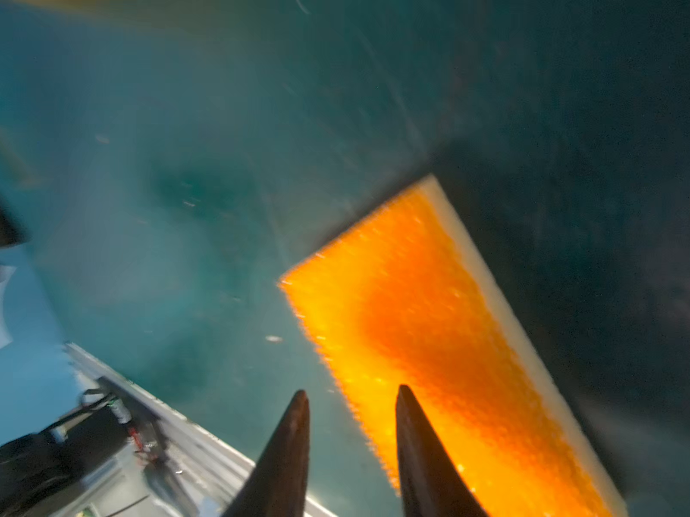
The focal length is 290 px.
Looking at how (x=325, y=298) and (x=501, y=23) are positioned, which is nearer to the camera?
(x=501, y=23)

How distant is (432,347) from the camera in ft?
0.303

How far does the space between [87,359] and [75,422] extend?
0.148 meters

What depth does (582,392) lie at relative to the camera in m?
0.090

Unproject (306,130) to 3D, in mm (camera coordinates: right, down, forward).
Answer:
(-15, -47, 110)

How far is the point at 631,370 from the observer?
0.266 ft

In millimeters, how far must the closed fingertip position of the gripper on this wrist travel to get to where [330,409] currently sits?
78

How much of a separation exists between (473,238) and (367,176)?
1.61 inches

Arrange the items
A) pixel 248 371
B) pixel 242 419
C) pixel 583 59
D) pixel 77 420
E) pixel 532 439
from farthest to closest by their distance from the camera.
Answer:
1. pixel 77 420
2. pixel 242 419
3. pixel 248 371
4. pixel 532 439
5. pixel 583 59

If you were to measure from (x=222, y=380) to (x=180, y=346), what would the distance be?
5.6 cm

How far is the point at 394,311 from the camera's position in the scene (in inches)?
3.75

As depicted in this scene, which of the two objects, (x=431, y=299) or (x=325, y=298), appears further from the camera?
(x=325, y=298)

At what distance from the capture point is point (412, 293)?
90 millimetres

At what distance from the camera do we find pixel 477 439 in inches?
3.74

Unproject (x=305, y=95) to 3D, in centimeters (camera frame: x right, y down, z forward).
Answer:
(-1.5, -5.7, 10.5)

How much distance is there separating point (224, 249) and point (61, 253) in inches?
14.24

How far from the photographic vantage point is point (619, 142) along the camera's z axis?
0.065 metres

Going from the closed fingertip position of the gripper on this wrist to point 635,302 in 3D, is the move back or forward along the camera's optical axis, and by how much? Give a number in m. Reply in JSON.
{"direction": "back", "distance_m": 0.023}

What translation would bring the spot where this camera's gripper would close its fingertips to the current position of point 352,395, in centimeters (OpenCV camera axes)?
(0.3, 0.7, 2.2)

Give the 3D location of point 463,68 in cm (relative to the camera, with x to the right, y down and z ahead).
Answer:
(3.2, -4.9, 7.6)

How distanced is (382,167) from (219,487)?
377 mm

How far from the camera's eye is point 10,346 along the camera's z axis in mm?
565

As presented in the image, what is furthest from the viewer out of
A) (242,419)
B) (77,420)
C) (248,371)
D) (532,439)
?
(77,420)

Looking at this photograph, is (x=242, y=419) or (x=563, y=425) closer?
(x=563, y=425)

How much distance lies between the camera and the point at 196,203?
0.170m

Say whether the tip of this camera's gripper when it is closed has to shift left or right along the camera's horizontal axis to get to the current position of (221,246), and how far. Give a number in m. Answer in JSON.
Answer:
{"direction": "left", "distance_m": 0.072}
